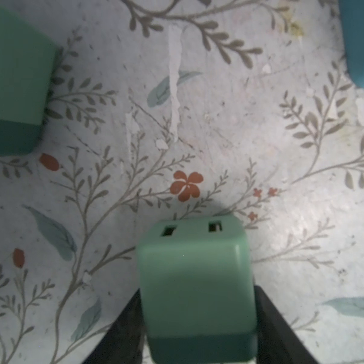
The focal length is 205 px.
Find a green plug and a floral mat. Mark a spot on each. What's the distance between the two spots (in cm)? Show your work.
Green plug: at (194, 273), depth: about 7.1 cm
Floral mat: at (317, 220), depth: about 9.0 cm
Offset across the image: about 5.5 cm
Depth offset = 9.0 - 7.1 = 1.9 cm
Distance = sqrt(offset across the image^2 + depth offset^2) = sqrt(5.5^2 + 1.9^2) = 5.8 cm
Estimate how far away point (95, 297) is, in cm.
10.2
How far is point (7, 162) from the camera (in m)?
0.093
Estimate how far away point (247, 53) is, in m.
0.081
